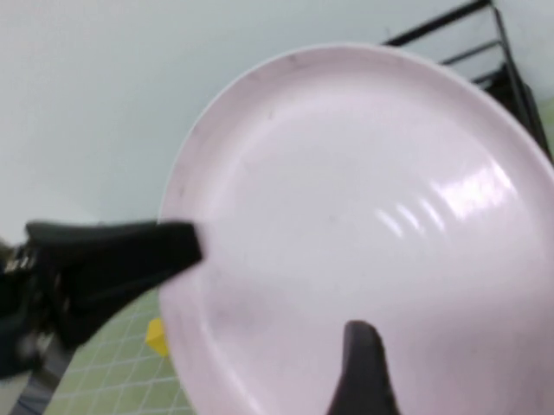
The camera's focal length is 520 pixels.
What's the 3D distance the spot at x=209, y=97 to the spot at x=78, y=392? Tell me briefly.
Straight line: 0.431 m.
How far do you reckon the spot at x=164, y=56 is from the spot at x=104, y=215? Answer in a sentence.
It comes to 0.393 m.
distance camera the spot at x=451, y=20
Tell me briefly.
About 0.588 m from the camera.
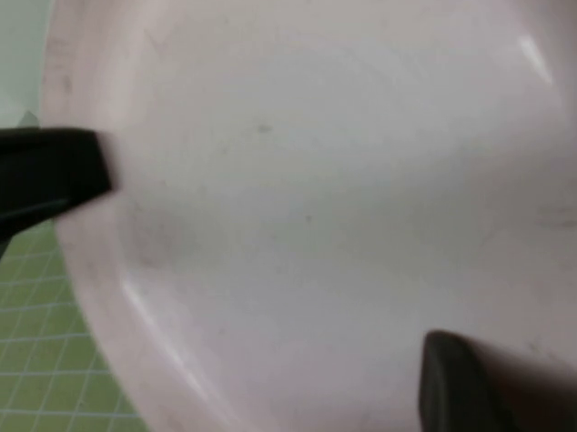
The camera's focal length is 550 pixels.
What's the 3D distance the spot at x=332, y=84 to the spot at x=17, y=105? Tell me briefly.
Straight line: 0.882 m.
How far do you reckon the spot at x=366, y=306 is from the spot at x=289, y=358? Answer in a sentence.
It comes to 0.032 m.
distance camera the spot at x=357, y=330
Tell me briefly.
About 0.133 m from the camera.
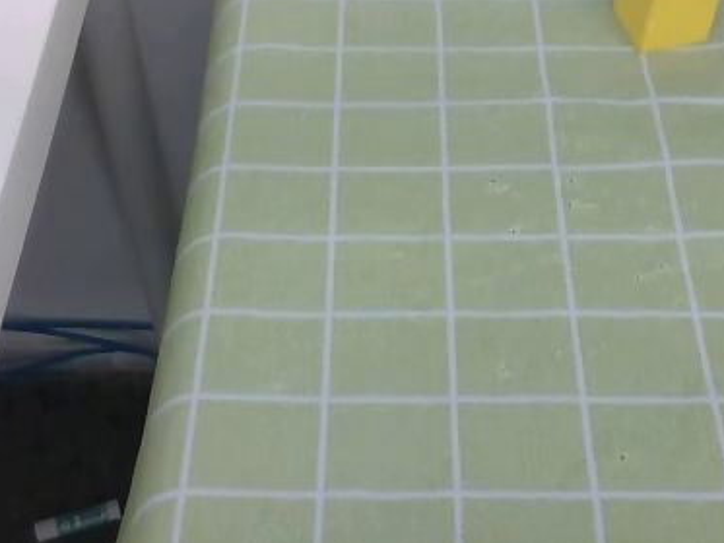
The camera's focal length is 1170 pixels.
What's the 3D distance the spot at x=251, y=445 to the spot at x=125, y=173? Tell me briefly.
Straight line: 0.681 m.
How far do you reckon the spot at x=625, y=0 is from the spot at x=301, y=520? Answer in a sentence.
It comes to 0.320 m.
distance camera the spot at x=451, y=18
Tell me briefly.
About 0.609 m from the camera.
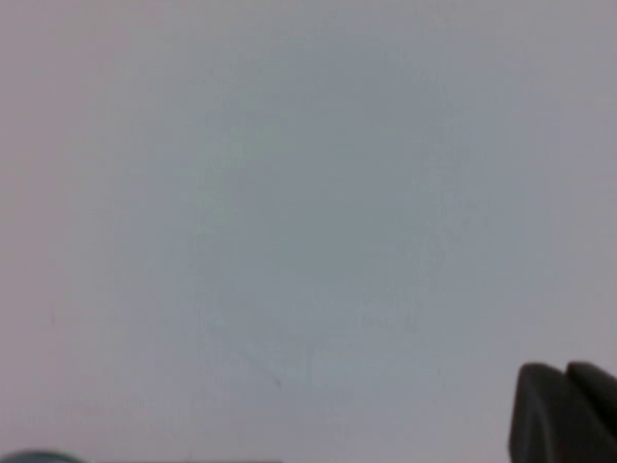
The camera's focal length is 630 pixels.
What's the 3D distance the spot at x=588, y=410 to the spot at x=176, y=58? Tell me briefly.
Straight line: 0.431 m.
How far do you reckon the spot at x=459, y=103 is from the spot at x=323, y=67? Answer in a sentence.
It comes to 0.102 m.
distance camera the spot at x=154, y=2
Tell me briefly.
About 0.469 m from the camera.
